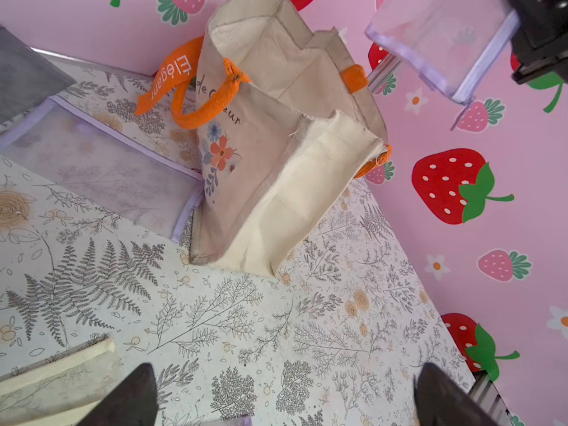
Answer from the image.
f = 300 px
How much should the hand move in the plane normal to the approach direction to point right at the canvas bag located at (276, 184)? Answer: Move the gripper 1.6 cm left and 4.7 cm down.
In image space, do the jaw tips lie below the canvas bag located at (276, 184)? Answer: Yes.
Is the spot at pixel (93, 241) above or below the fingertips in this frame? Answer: In the frame, the spot at pixel (93, 241) is above the fingertips.
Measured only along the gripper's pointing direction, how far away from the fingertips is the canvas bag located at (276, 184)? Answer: Still 24.4 cm.
